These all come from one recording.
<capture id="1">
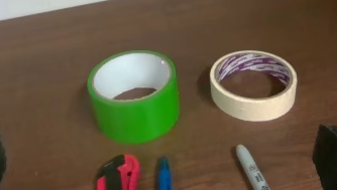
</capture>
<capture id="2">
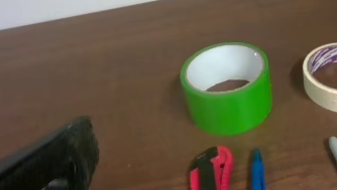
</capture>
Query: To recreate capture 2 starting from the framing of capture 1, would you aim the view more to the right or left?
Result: left
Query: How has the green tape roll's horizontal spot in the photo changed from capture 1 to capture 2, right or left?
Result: right
